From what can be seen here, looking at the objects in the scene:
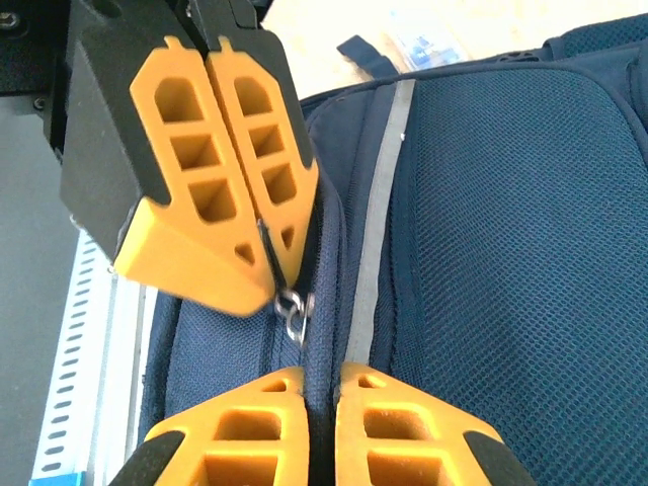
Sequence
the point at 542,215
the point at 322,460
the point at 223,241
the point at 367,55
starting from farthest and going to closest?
the point at 367,55
the point at 542,215
the point at 223,241
the point at 322,460

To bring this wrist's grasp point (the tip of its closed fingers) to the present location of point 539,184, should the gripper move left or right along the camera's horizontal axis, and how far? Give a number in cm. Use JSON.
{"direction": "right", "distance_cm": 10.8}

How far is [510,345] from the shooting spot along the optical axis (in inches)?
6.19

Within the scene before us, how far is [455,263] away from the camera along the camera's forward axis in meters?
0.175

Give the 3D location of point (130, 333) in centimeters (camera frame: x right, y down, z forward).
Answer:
(-15.9, 7.7, 32.9)

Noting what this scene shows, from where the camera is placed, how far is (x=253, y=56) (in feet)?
0.350

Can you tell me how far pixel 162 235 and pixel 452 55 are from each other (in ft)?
1.130

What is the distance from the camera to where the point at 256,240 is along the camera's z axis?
9.9 cm

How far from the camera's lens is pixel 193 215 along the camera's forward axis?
0.088 meters

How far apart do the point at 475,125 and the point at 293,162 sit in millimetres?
145

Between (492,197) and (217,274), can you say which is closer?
(217,274)

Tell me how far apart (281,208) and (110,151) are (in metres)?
0.042

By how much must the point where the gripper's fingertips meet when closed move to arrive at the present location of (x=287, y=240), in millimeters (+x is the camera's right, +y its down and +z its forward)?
(-10, -34, 15)

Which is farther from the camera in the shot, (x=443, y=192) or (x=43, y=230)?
(x=43, y=230)

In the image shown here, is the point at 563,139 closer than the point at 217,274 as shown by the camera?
No

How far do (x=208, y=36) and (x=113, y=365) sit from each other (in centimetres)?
30.4

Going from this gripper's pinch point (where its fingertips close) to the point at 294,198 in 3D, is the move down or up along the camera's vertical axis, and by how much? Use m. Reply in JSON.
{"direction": "up", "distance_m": 0.045}

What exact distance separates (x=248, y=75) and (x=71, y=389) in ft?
1.088

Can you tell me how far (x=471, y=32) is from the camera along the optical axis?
1.166ft

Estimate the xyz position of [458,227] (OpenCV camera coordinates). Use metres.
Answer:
(0.063, -0.006, 0.184)

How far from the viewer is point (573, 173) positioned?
200 millimetres

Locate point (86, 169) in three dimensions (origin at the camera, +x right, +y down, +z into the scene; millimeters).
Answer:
(-57, -17, 96)

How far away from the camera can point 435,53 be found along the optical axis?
0.358 m

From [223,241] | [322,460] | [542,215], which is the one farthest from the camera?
[542,215]

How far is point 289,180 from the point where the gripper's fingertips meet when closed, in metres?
0.055

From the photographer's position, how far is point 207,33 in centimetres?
9.8

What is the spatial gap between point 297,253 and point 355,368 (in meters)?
0.035
